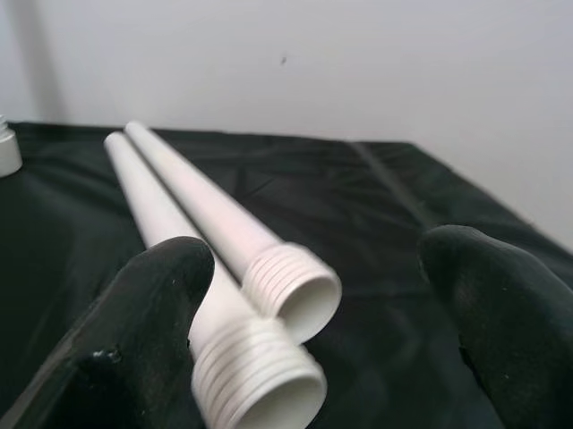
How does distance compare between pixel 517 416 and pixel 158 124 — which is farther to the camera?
pixel 158 124

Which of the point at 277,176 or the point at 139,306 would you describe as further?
the point at 277,176

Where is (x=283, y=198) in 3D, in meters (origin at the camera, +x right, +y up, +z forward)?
(-0.003, 0.011, 0.353)

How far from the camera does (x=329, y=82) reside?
1.581 ft

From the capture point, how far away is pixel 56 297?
0.20 meters

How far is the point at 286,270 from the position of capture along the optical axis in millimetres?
166

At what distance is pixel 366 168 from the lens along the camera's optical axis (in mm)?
427

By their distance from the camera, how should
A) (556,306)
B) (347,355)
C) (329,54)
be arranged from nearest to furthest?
(556,306) < (347,355) < (329,54)

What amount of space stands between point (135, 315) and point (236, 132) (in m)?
0.46

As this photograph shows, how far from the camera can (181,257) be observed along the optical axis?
0.268 feet

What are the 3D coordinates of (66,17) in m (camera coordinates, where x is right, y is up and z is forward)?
(-0.258, 0.226, 0.427)

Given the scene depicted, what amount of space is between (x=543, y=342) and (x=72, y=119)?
21.73 inches

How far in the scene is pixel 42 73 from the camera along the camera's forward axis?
0.46 m

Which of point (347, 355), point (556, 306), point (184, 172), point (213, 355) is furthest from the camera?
point (184, 172)

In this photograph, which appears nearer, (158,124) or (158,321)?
(158,321)

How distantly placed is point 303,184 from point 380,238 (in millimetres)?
114

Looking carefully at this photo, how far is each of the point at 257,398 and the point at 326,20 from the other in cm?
44.7

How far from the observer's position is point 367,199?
0.36 m

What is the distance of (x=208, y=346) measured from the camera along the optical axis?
13.2 cm

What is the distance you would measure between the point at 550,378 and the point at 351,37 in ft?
1.54

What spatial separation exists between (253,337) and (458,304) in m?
0.07

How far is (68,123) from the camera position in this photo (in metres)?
0.48

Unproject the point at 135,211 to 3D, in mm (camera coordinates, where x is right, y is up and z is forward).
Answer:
(-108, -1, 261)
